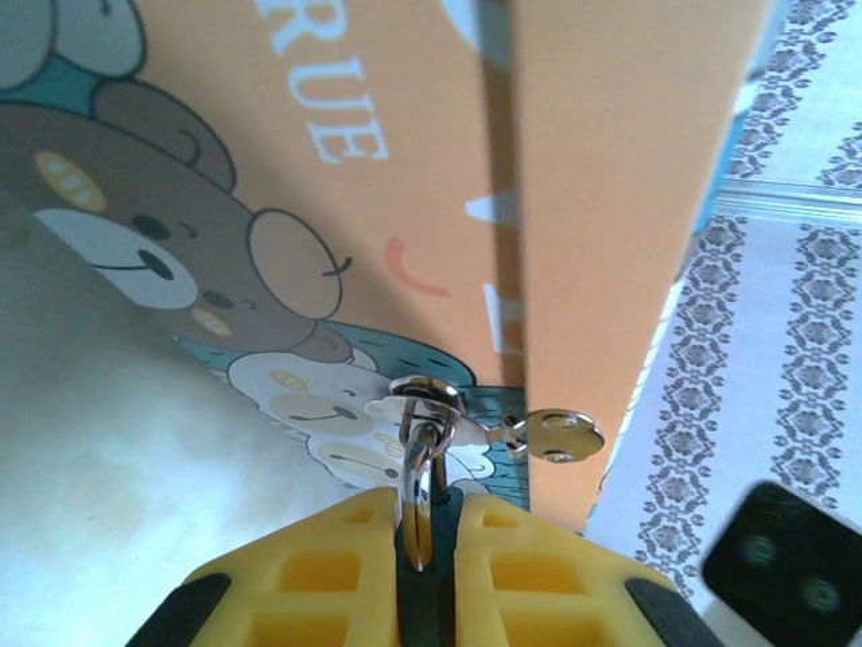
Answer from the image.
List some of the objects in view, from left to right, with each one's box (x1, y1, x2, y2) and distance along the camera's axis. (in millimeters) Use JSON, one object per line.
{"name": "orange cartoon bear box", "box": [0, 0, 770, 527], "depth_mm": 52}
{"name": "black plastic part", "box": [703, 481, 862, 647], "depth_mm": 156}

